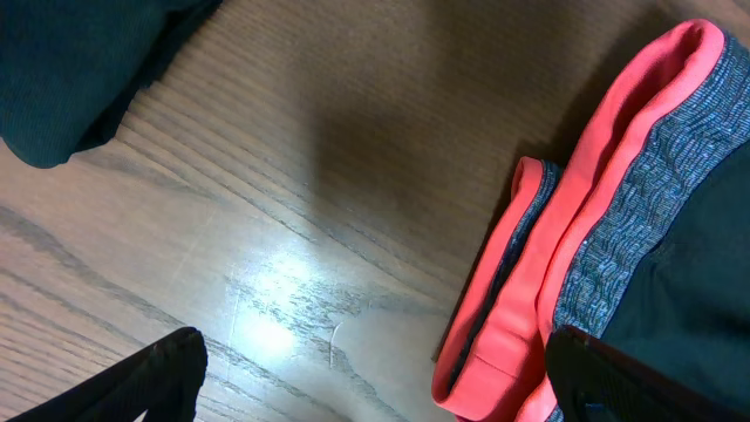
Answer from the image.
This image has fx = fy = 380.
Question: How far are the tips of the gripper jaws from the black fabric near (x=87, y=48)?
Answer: 15.3 centimeters

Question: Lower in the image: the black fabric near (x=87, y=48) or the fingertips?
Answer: the fingertips

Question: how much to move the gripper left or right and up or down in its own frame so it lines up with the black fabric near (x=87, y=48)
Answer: left 11.0 centimeters, up 6.5 centimeters

